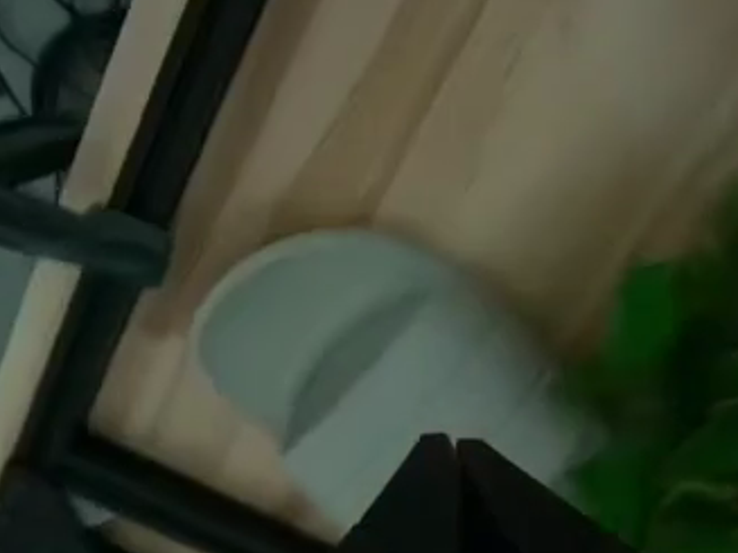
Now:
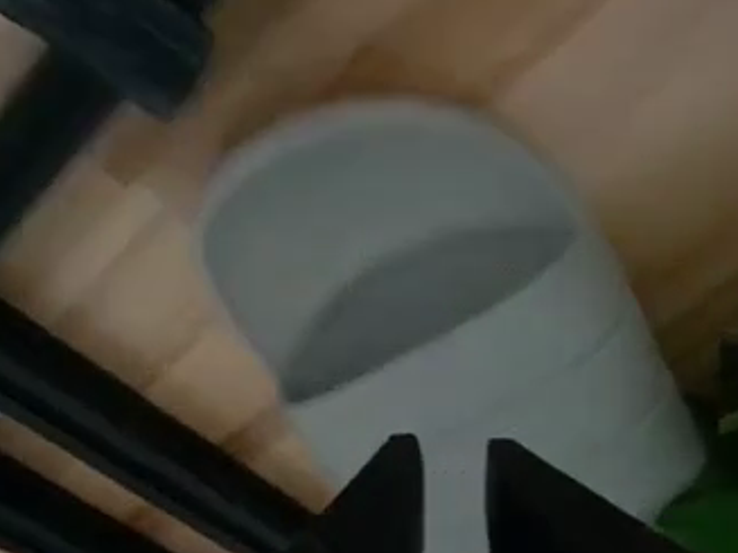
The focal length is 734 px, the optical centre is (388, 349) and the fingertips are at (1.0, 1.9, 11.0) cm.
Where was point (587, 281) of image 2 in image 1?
[458, 313]
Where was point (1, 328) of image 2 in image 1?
[102, 453]
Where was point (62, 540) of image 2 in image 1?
out of view
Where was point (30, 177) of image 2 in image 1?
[97, 352]
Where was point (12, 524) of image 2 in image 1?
out of view
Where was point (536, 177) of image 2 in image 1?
[410, 257]
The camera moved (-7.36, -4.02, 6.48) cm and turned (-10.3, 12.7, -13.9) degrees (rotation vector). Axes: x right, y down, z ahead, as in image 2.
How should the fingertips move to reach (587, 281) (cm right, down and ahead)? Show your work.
In image 1: (458, 313)
Lens distortion: small
Without the rotation = (458, 313) rotated by (10.3, -12.7, 13.9) degrees = (319, 177)
Parallax in x = 319 - 587 = -268 px
Pixels from centre = 319 - 388 = -69 px
Depth = (focal length * move right - pixels from centre * move ahead) / parallax = (734 * (-7.36) - (-69) * 6.48) / (-268) = (-5402.24 - (-447.12)) / (-268) = -4955.12 / (-268) = 18.5 cm
Right of the camera = (x - centre x) * depth / focal length = (587 - 388) * 18.5 / 734 = 5.0 cm
Down from the camera = (y - centre y) * depth / focal length = (281 - 349) * 18.5 / 734 = -1.7 cm
From the fingertips = (right, down, depth) - fingertips = (5.0, -1.7, 18.5) - (1.0, 1.9, 11.0) = (4.0, -3.6, 7.5) cm
Between the fingers? no
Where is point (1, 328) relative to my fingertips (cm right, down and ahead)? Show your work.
In image 1: (102, 453)
Lens distortion: small
Without the rotation = (102, 453) rotated by (10.3, -12.7, 13.9) degrees = (-108, 224)
Parallax in x = -108 - 1 = -109 px
Pixels from centre = -108 - 388 = -496 px
Depth = (focal length * move right - pixels from centre * move ahead) / parallax = (734 * (-7.36) - (-496) * 6.48) / (-109) = (-5402.24 - (-3214.08)) / (-109) = -2188.16 / (-109) = 20.1 cm
Right of the camera = (x - centre x) * depth / focal length = (1 - 388) * 20.1 / 734 = -10.6 cm
Down from the camera = (y - centre y) * depth / focal length = (328 - 349) * 20.1 / 734 = -0.6 cm
From the fingertips = (right, down, depth) - fingertips = (-10.6, -0.6, 20.1) - (1.0, 1.9, 11.0) = (-11.6, -2.5, 9.1) cm
Between the fingers? no
